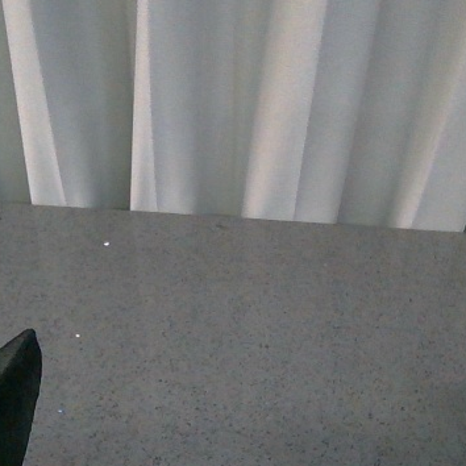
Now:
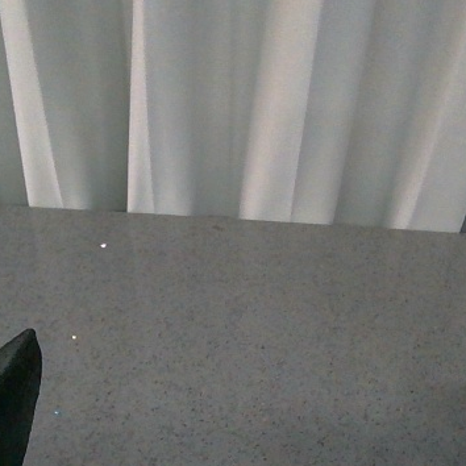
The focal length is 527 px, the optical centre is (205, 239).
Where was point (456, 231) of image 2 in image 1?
[459, 230]
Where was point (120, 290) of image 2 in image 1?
[123, 288]
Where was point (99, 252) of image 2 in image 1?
[102, 250]
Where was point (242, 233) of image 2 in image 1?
[246, 232]
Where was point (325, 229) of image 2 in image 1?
[329, 228]
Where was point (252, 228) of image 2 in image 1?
[255, 227]
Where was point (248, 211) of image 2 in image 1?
[251, 209]
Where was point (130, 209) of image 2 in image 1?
[134, 208]
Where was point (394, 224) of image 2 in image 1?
[398, 223]
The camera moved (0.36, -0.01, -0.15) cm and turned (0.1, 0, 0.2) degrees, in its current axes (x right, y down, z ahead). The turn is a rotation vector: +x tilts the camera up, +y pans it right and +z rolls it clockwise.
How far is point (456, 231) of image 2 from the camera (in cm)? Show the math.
In image 1: (459, 230)
Lens distortion: small
Corrected for the turn = (459, 230) rotated by (-0.1, 0, -0.2) degrees = (459, 230)
Shift in x = 459 - 456 = 3 px, too small to triangulate
Depth by eye: about 67.7 cm
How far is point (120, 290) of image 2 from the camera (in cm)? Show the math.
In image 1: (123, 288)
Lens distortion: small
Corrected for the turn = (123, 288) rotated by (-0.1, 0, -0.2) degrees = (123, 289)
Shift in x = 123 - 120 = 3 px, too small to triangulate
Depth by eye: about 55.0 cm
